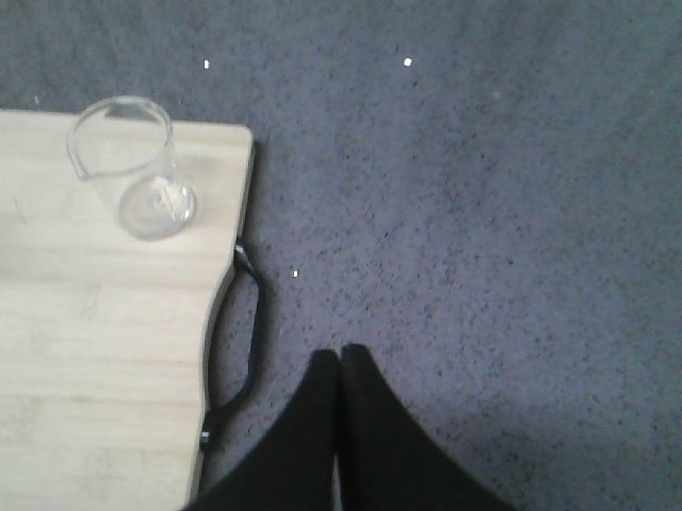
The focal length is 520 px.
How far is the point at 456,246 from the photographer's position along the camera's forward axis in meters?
0.324

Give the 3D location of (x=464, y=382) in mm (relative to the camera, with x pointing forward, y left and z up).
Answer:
(278, -63, -74)

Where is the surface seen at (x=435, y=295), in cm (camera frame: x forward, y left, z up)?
(30.5, -5.3, -3.0)

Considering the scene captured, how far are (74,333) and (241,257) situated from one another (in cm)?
9.2

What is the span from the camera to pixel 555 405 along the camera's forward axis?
0.274m

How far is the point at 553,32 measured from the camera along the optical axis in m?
0.441

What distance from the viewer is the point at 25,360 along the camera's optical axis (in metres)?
0.256

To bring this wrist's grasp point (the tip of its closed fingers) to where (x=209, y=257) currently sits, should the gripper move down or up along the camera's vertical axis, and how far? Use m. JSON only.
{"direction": "up", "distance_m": 0.025}

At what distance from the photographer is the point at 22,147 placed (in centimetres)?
32.7

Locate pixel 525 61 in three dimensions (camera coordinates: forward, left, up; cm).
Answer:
(42.0, -14.4, 14.6)

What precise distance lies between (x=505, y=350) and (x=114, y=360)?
204 millimetres

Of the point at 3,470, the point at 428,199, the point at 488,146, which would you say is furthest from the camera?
the point at 488,146

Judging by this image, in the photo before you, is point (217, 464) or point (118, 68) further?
point (118, 68)

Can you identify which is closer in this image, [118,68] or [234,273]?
[234,273]

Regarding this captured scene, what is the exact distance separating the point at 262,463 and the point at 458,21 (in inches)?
17.44

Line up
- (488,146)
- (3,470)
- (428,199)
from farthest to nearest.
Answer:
(488,146) → (428,199) → (3,470)

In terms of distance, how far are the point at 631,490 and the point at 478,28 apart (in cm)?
35.3

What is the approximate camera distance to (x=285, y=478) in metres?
0.068

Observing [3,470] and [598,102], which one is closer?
[3,470]

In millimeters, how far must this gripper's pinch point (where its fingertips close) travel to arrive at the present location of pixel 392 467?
47

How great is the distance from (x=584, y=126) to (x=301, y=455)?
0.379 meters

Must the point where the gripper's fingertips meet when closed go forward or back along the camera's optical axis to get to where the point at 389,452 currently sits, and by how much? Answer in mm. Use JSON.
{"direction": "back", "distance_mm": 43}

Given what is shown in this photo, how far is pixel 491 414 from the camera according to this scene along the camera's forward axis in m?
0.270

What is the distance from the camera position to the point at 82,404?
0.246 m

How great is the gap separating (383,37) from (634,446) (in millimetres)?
336

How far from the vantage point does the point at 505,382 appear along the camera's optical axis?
280mm

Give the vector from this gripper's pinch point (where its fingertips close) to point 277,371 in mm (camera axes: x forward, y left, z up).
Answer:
(160, 36, -35)
